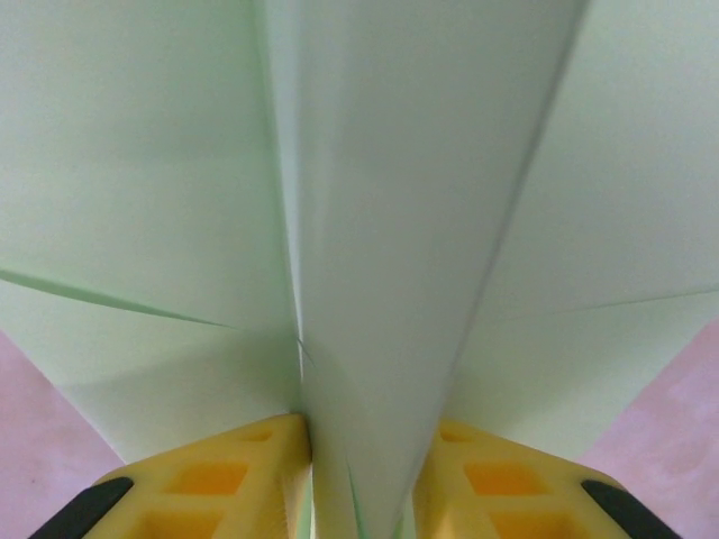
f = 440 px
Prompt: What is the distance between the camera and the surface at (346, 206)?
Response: 0.073 meters, roughly.

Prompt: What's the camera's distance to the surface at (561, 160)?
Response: Somewhere near 0.078 meters.

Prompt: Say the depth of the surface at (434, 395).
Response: It's roughly 0.085 meters from the lens.

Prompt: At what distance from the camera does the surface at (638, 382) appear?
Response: 0.094 meters, roughly.

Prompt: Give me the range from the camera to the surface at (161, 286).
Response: Around 0.078 meters.

